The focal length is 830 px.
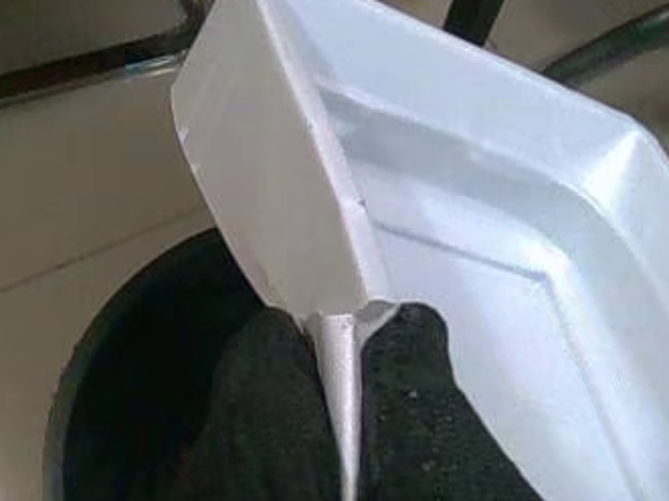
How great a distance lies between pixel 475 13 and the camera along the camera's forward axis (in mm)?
558

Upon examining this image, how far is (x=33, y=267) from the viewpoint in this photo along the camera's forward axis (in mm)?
696

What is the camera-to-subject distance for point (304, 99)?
0.118 meters

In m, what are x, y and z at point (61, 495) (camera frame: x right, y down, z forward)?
(-0.130, 0.117, 0.373)

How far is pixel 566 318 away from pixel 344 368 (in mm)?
145

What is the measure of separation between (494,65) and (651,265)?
0.218ft

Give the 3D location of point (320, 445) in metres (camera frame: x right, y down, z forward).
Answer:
(-0.001, 0.017, 0.069)

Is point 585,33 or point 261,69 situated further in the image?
point 585,33

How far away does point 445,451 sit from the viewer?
6.7 centimetres

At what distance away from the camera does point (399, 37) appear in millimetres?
162

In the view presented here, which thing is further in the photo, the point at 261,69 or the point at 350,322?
the point at 261,69

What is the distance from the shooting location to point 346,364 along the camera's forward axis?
8.0 centimetres

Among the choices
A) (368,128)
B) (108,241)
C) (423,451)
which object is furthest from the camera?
(108,241)

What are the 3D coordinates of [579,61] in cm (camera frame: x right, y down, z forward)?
(23.0, -17.8, 80.7)

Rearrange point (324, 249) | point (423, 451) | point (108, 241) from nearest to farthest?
point (423, 451) → point (324, 249) → point (108, 241)

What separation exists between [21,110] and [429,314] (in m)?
0.737

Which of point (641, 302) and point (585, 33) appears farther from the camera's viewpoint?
point (585, 33)

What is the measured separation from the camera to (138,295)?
1.347 feet

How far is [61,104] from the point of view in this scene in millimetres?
757

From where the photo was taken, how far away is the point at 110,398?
42.4 centimetres

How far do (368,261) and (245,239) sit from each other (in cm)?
4.1

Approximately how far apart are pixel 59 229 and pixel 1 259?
0.057 metres
